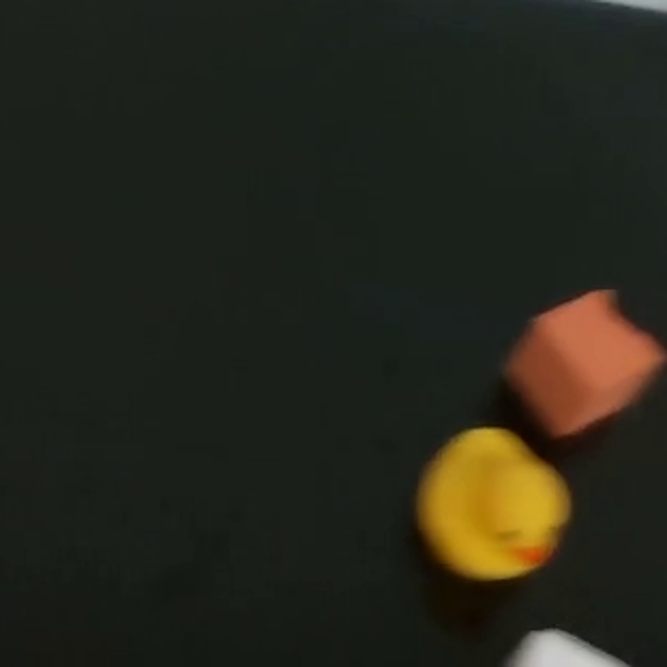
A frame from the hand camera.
Any idea how wide the orange cube is in cm? -> 5.4 centimeters
Depth of the orange cube from the viewer in cm? -> 51.4 centimeters
Need depth of the yellow rubber duck from the camera. (in cm) -> 45.5 centimeters
